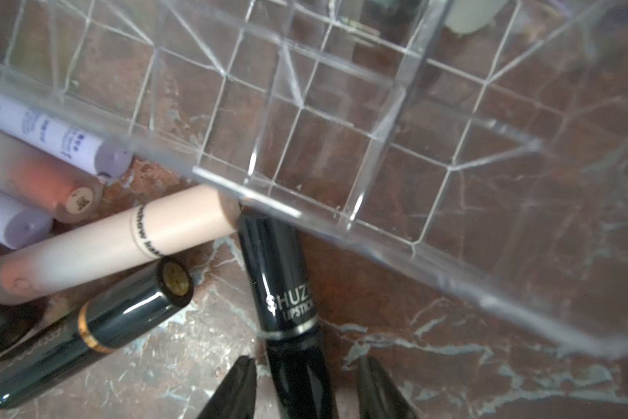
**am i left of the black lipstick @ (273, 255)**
No.

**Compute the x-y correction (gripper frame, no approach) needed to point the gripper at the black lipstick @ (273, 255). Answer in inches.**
left by 0.4, then up by 1.6

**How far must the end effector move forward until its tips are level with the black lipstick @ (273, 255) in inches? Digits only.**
0.3

